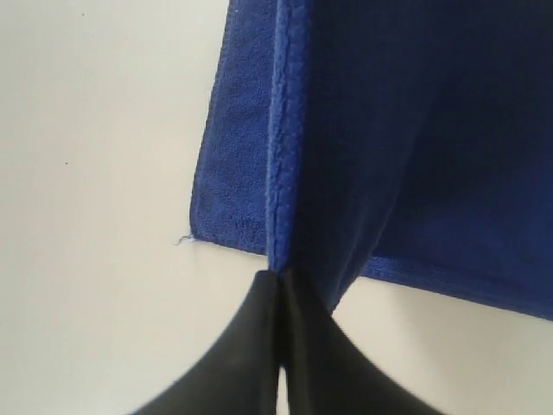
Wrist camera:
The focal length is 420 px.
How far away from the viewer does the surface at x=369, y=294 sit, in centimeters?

24.9 centimeters

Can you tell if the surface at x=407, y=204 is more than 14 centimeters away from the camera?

yes

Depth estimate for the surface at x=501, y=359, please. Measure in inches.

8.6 inches

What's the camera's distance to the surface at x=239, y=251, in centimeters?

28.1 centimeters

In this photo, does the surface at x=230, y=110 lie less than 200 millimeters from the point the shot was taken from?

no

